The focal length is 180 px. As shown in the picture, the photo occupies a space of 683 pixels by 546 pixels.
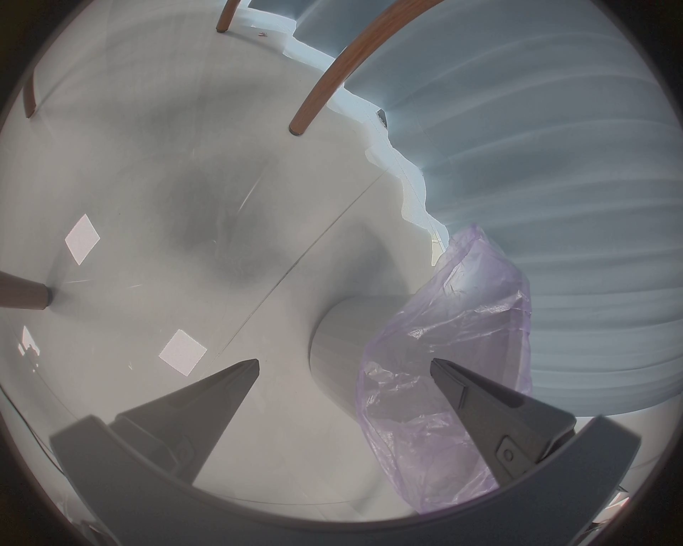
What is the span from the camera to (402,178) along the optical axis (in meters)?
0.457

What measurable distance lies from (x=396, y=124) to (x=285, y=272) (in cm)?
42.1

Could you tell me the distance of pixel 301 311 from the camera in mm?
259

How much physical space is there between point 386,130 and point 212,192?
494 millimetres

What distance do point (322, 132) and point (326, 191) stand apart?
0.133 meters

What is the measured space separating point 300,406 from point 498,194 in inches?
23.07

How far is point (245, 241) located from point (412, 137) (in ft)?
1.315

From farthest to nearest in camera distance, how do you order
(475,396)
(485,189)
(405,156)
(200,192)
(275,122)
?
(405,156) → (485,189) → (275,122) → (200,192) → (475,396)

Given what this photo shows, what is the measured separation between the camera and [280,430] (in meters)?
0.212

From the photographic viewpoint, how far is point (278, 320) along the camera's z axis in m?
0.237

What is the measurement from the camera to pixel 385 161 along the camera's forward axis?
41.7 cm

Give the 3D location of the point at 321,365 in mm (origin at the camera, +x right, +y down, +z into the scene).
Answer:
(-27, 124, 234)

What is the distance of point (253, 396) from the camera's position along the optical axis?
0.200m

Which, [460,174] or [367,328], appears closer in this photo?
[367,328]

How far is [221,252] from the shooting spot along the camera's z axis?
0.652 feet

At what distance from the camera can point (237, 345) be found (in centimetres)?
20.0

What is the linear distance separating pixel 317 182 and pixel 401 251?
0.245 m

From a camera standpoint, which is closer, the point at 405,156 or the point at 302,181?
the point at 302,181

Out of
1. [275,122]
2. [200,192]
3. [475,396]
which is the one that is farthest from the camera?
[275,122]

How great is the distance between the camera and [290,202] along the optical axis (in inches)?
10.18

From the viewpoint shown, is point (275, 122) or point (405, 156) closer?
point (275, 122)

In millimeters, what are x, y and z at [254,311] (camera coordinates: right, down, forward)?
(-110, 48, 218)

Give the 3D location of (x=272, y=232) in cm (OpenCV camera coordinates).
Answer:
(-9.3, -5.6, 24.0)
